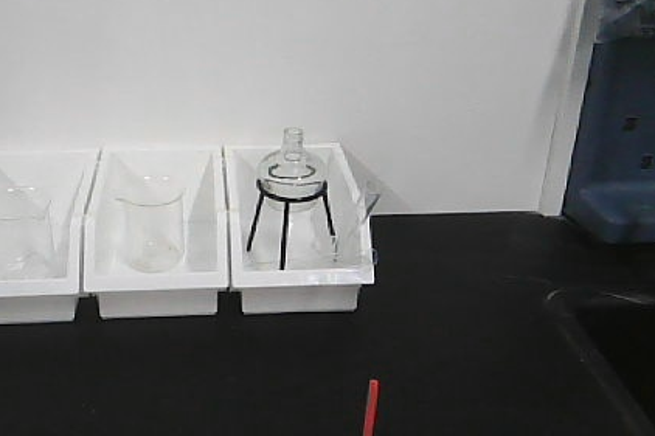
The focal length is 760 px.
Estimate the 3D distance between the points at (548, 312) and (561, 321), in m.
0.016
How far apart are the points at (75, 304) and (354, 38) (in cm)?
46.1
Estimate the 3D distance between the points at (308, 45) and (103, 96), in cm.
26.6
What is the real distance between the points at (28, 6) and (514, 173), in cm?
67.6
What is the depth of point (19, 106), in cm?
96.2
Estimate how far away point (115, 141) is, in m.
0.988
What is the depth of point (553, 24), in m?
0.969
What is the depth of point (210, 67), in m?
0.961
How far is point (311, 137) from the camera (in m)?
1.005
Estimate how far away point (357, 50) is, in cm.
95.7
